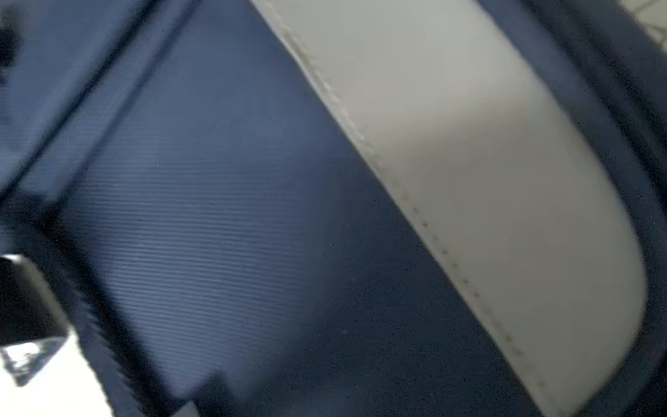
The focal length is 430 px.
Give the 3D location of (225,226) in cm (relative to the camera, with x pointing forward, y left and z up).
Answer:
(11.1, 2.7, -0.5)

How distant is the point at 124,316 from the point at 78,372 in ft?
0.07

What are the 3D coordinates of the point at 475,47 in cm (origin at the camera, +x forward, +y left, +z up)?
(10.0, -3.2, 3.3)

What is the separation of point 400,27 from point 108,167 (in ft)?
0.28

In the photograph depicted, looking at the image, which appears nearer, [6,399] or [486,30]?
[486,30]

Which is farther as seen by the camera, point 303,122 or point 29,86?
point 29,86

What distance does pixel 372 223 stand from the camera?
9.9cm

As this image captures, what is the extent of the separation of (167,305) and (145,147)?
0.131ft

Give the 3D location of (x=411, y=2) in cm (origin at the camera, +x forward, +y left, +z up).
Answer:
(10.2, -1.8, 4.2)

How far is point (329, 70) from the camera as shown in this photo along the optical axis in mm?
103

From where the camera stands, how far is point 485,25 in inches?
4.02

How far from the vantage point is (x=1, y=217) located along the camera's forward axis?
140mm

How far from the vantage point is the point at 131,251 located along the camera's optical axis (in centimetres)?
12.3

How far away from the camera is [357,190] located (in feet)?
0.33

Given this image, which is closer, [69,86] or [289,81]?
[289,81]

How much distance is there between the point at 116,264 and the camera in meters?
0.12

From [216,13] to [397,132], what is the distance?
0.181ft

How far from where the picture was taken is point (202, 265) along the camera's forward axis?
0.11 m

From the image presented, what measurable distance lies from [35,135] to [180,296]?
2.47 inches

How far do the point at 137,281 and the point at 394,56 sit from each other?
0.284 feet

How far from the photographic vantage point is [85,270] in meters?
0.13
